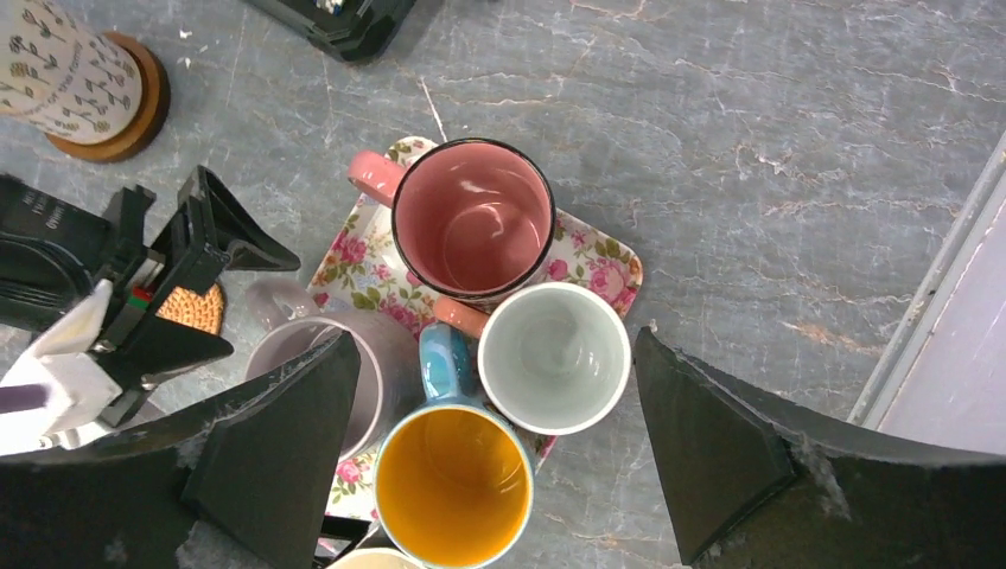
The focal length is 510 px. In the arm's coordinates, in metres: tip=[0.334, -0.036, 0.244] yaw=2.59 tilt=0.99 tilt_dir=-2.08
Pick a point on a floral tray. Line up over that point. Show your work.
Floral tray: at (361, 279)
Going straight down, the gripper lands at: (518, 341)
Gap right in the image ~ -0.122 m
Gap up in the image ~ 0.048 m
Image right, in the arm's axes = (cos(yaw), sin(yaw)) = (cos(2.59), sin(2.59)) = (-0.852, 0.524)
Image up, in the arm's axes = (-sin(yaw), cos(yaw)) = (-0.524, -0.852)
Move = gap right * image right + gap up * image up = -0.122 * (-0.852, 0.524) + 0.048 * (-0.524, -0.852) = (0.079, -0.105) m
Target = tip + move = (0.334, -0.036) + (0.079, -0.105) = (0.413, -0.141) m
Distance to move = sqrt(0.079**2 + (-0.105)**2) = 0.131 m
Already lined up (within 0.02 m)? 0.131 >= 0.02, so no
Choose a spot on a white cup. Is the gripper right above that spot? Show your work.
White cup: at (553, 337)
Going straight down, the gripper lands at: (518, 341)
Gap right in the image ~ 0.024 m
Gap up in the image ~ 0.003 m
Image right, in the arm's axes = (cos(yaw), sin(yaw)) = (cos(2.59), sin(2.59)) = (-0.852, 0.524)
Image up, in the arm's axes = (-sin(yaw), cos(yaw)) = (-0.524, -0.852)
Move = gap right * image right + gap up * image up = 0.024 * (-0.852, 0.524) + 0.003 * (-0.524, -0.852) = (-0.022, 0.010) m
Target = tip + move = (0.334, -0.036) + (-0.022, 0.010) = (0.312, -0.026) m
Distance to move = sqrt((-0.022)**2 + 0.010**2) = 0.024 m
Lined up (within 0.02 m)? 0.024 >= 0.02, so no
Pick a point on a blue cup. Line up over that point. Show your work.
Blue cup: at (452, 468)
Going straight down, the gripper lands at: (518, 341)
Gap right in the image ~ -0.045 m
Gap up in the image ~ -0.084 m
Image right, in the arm's axes = (cos(yaw), sin(yaw)) = (cos(2.59), sin(2.59)) = (-0.852, 0.524)
Image up, in the arm's axes = (-sin(yaw), cos(yaw)) = (-0.524, -0.852)
Move = gap right * image right + gap up * image up = -0.045 * (-0.852, 0.524) + (-0.084) * (-0.524, -0.852) = (0.082, 0.048) m
Target = tip + move = (0.334, -0.036) + (0.082, 0.048) = (0.416, 0.012) m
Distance to move = sqrt(0.082**2 + 0.048**2) = 0.095 m
Already lined up (within 0.02 m)? 0.095 >= 0.02, so no
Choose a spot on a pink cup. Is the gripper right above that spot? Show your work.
Pink cup: at (470, 200)
Going straight down, the gripper lands at: (518, 341)
Gap right in the image ~ -0.035 m
Gap up in the image ~ 0.101 m
Image right, in the arm's axes = (cos(yaw), sin(yaw)) = (cos(2.59), sin(2.59)) = (-0.852, 0.524)
Image up, in the arm's axes = (-sin(yaw), cos(yaw)) = (-0.524, -0.852)
Move = gap right * image right + gap up * image up = -0.035 * (-0.852, 0.524) + 0.101 * (-0.524, -0.852) = (-0.023, -0.104) m
Target = tip + move = (0.334, -0.036) + (-0.023, -0.104) = (0.311, -0.140) m
Distance to move = sqrt((-0.023)**2 + (-0.104)**2) = 0.107 m
Lined up (within 0.02 m)? 0.107 >= 0.02, so no
